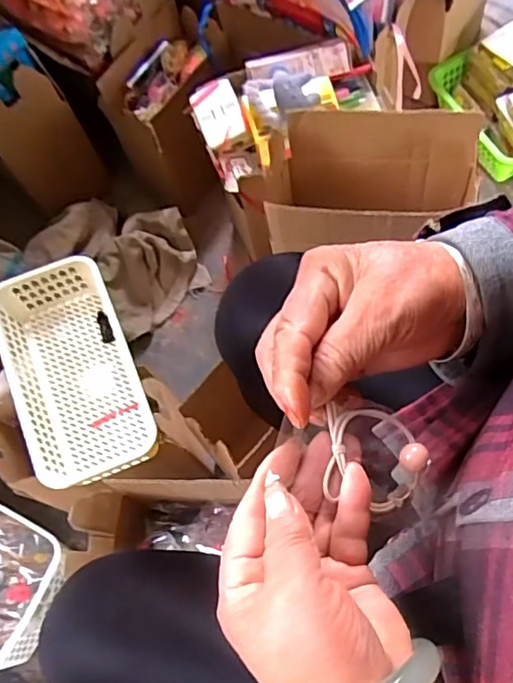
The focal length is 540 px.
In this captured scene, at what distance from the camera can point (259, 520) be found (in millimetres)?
232

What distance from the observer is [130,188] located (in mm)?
1119

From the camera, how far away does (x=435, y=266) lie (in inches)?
10.21

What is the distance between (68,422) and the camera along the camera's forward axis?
663 millimetres

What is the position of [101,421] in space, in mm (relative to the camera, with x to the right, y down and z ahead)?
(-171, 107, 664)

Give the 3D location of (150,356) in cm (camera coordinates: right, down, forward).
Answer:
(-15.6, 4.5, 92.4)

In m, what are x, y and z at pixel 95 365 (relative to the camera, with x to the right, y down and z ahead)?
(-0.184, 0.046, 0.708)

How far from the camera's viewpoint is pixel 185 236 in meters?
0.96

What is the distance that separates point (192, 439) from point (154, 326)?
11.81 inches

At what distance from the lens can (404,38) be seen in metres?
0.91

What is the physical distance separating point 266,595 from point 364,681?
4.9 centimetres

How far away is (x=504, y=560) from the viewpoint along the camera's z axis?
0.19m

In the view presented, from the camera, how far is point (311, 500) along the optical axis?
24.3 centimetres

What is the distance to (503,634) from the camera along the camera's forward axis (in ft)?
0.56
